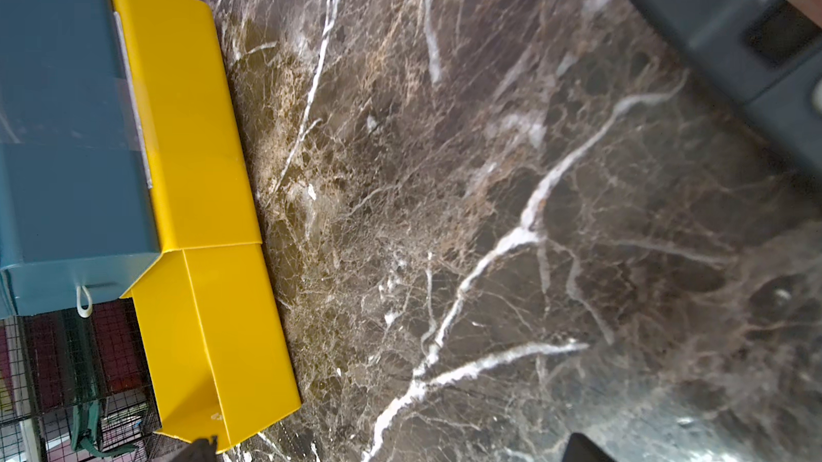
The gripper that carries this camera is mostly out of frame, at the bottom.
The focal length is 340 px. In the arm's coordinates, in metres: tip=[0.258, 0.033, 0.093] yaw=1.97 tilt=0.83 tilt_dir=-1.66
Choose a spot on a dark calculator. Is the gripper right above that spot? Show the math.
Dark calculator: at (771, 60)
Where the gripper would land: (513, 367)
Error right in the image ~ 0.068 m
Error up in the image ~ 0.096 m
Image right, in the arm's axes = (cos(yaw), sin(yaw)) = (cos(1.97), sin(1.97)) = (-0.389, 0.921)
Image up, in the arm's axes = (-sin(yaw), cos(yaw)) = (-0.921, -0.389)
Move = error right * image right + error up * image up = 0.068 * (-0.389, 0.921) + 0.096 * (-0.921, -0.389) = (-0.115, 0.025) m
Target = tip + move = (0.258, 0.033) + (-0.115, 0.025) = (0.143, 0.058) m
Distance to move = sqrt((-0.115)**2 + 0.025**2) = 0.118 m
Lined up (within 0.02 m)? 0.118 >= 0.02, so no
